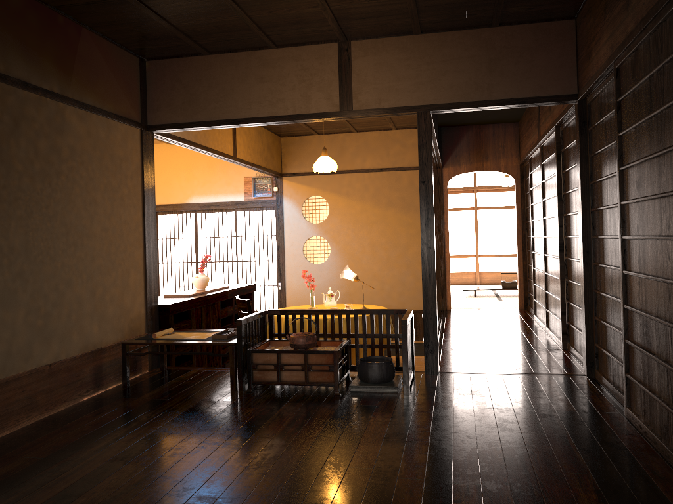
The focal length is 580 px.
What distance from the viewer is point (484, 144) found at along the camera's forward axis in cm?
812

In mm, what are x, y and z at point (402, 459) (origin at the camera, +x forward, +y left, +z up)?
(2738, -310, -1057)

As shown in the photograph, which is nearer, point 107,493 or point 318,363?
point 107,493

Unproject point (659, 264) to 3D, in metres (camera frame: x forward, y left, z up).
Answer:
(2.71, -1.50, -0.13)

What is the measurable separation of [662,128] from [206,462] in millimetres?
2611

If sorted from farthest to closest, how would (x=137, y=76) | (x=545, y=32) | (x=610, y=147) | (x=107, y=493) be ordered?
(x=137, y=76), (x=545, y=32), (x=610, y=147), (x=107, y=493)

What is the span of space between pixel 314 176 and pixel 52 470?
6.28m

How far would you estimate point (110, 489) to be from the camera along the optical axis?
8.19 ft

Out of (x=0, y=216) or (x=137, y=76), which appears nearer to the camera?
(x=0, y=216)

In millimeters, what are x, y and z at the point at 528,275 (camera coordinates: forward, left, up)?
(7953, -2615, -558)

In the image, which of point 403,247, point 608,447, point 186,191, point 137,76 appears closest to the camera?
point 608,447

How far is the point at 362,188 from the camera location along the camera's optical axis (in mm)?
8464

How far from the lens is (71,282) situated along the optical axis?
12.8ft

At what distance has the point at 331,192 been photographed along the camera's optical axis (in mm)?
8555

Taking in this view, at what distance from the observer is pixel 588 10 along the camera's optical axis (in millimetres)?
3846

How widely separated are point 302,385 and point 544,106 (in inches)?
147

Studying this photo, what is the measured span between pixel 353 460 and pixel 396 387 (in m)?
1.23

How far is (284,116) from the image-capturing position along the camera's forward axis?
4652 mm

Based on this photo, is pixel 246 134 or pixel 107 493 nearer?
pixel 107 493

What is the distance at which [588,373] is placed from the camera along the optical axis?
13.8ft

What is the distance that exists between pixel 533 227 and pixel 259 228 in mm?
5272

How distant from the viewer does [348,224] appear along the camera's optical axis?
8505 mm

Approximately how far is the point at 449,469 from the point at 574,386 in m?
1.73
